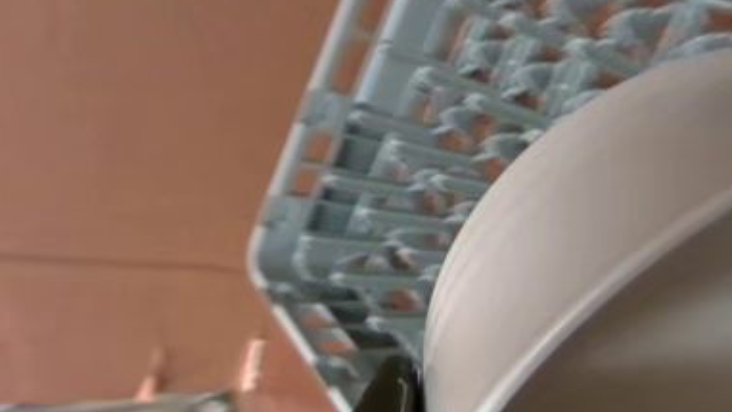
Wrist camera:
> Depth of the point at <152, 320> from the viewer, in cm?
62.8 centimeters.
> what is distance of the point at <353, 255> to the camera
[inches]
21.0 inches.
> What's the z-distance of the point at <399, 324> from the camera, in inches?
19.1 inches.
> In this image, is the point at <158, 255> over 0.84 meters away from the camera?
No.
